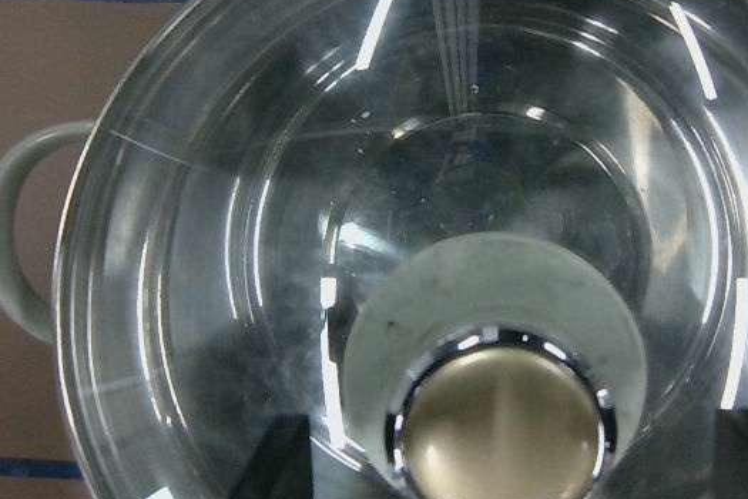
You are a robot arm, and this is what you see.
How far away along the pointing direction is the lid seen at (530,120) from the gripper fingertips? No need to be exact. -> About 4 inches.
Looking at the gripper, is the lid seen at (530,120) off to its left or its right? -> Right.
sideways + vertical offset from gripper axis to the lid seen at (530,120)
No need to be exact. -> 1 inch to the right, 3 inches up.
